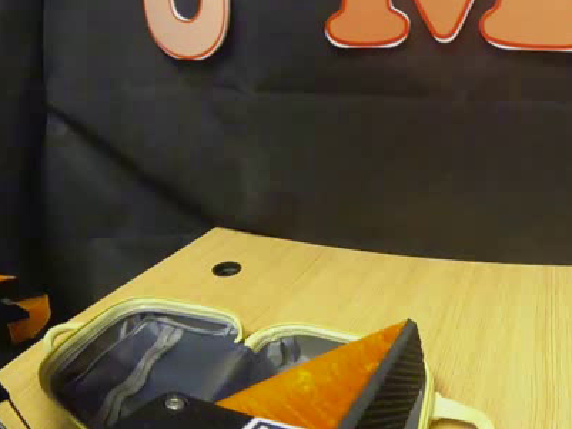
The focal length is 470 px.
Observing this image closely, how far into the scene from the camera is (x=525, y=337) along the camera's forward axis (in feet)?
1.58

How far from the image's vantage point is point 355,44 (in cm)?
55.5

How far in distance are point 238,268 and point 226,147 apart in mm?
223

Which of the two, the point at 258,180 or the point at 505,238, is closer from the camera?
the point at 505,238

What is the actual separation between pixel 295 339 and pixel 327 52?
406 millimetres

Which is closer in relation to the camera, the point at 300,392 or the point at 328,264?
the point at 300,392

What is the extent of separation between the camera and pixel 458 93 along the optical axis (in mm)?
512

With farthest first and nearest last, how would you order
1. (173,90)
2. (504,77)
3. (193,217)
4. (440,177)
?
1. (193,217)
2. (173,90)
3. (440,177)
4. (504,77)

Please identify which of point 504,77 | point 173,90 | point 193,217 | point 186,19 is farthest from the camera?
point 193,217

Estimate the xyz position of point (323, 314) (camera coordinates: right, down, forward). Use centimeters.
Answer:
(4.0, 15.1, 62.2)

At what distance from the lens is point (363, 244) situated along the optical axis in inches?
29.27

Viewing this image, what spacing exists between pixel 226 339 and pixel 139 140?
22.83 inches

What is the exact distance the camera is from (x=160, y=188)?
3.181ft

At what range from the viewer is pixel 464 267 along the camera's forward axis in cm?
64.5

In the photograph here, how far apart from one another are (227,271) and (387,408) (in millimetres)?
655

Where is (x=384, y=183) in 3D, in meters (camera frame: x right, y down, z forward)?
(0.143, -0.052, 0.652)

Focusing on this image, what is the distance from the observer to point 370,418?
112mm

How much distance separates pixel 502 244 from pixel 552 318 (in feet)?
0.51

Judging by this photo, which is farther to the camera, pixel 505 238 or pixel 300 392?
pixel 505 238

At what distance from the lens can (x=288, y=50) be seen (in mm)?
619

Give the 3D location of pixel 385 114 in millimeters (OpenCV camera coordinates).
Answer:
(130, -149, 587)

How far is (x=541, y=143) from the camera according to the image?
0.49 m

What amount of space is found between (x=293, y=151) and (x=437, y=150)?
23.2cm
